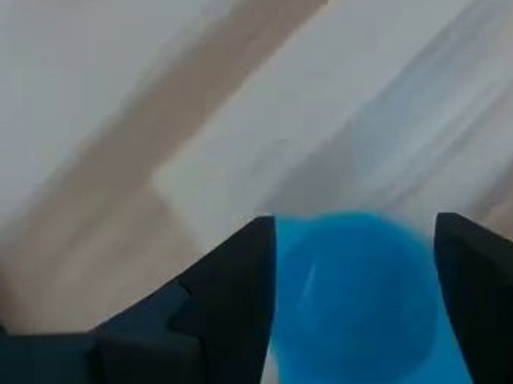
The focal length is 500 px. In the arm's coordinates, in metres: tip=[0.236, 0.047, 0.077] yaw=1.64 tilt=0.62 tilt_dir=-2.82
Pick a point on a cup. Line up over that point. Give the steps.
Cup: at (348, 291)
Spot straight below the gripper: (379, 256)
Offset right in the picture ≈ -0.014 m
Offset up in the picture ≈ -0.016 m
Picture right, in the arm's axes = (cos(yaw), sin(yaw)) = (cos(1.64), sin(1.64)) = (-0.069, 0.998)
Picture up, in the arm's axes = (-sin(yaw), cos(yaw)) = (-0.998, -0.069)
Move = offset right × picture right + offset up × picture up = -0.014 × (-0.069, 0.998) + (-0.016) × (-0.998, -0.069) = (0.017, -0.013) m
Goal = tip + move = (0.236, 0.047) + (0.017, -0.013) = (0.253, 0.034) m
Distance to move = √(0.017² + (-0.013)²) = 0.021 m
Lined up before the move (within 0.02 m)? 0.021 ≥ 0.02, so no
